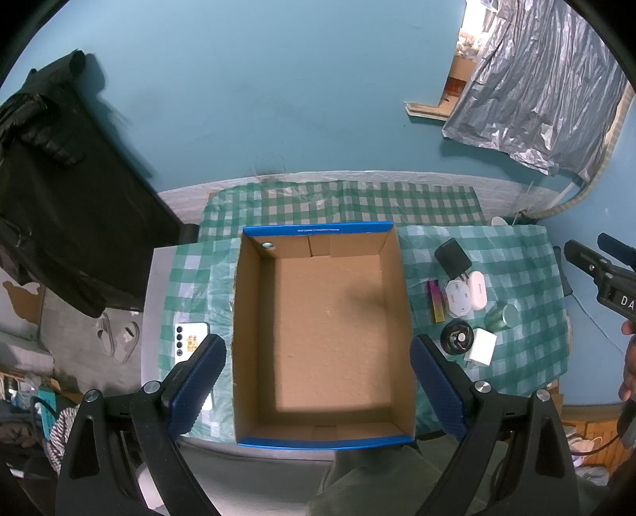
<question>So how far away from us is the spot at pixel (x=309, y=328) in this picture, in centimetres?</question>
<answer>Maybe 39.4 centimetres.</answer>
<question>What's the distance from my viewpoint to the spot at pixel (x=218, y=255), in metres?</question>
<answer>About 0.453 metres from the camera.</answer>
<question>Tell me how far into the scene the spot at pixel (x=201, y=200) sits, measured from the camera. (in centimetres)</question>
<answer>98.7 centimetres from the camera.</answer>
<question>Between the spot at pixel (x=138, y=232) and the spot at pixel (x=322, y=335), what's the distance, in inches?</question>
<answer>Around 33.5 inches, point to point.</answer>
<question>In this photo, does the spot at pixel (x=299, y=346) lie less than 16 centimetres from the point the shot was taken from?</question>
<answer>nope</answer>
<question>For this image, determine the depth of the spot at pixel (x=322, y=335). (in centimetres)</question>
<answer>Roughly 38.9 centimetres from the viewpoint.</answer>
